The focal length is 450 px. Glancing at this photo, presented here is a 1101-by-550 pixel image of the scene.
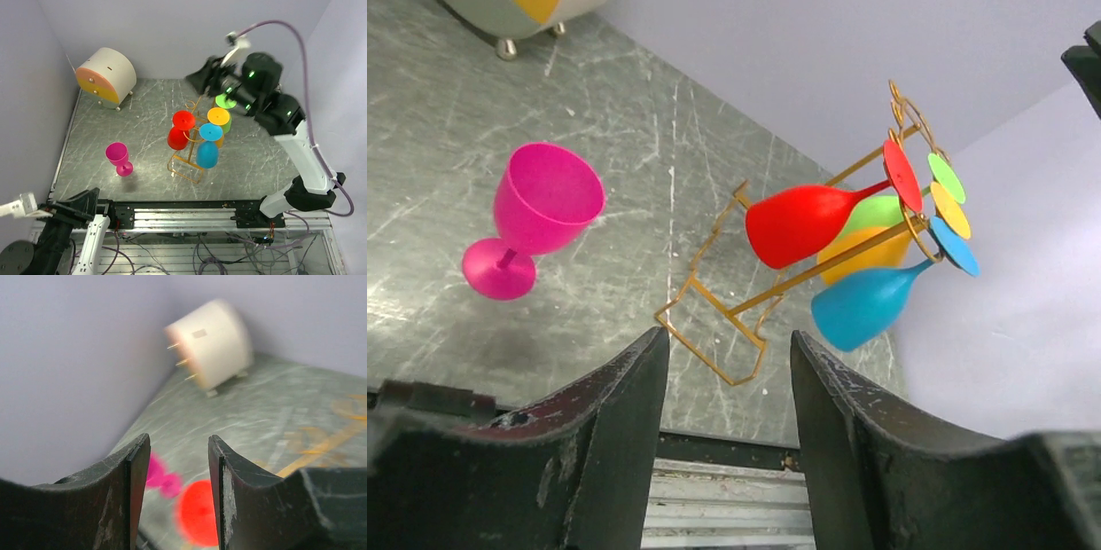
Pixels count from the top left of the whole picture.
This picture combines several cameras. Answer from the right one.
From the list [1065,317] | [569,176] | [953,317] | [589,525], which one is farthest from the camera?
[953,317]

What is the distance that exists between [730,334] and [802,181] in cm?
51.3

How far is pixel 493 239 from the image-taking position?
19.40 inches

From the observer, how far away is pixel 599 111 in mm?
696

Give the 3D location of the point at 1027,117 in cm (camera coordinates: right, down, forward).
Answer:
(65.1, -35.4, 97.8)

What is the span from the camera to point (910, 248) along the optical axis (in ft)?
3.622

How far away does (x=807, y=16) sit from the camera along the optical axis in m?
0.817

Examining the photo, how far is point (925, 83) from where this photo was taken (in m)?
0.935

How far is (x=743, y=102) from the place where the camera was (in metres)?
0.977

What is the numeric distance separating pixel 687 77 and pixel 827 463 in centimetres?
93.7

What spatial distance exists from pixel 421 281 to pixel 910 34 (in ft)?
2.947

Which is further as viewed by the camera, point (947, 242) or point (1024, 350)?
point (1024, 350)

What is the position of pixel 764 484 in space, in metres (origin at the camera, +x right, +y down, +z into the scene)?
(0.042, 0.273, 0.592)

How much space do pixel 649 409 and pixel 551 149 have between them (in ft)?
1.135

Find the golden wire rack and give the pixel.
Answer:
(711,326)

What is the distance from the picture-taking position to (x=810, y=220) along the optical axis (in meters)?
0.458

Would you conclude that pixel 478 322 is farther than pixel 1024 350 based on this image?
No

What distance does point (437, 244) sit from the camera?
455 mm
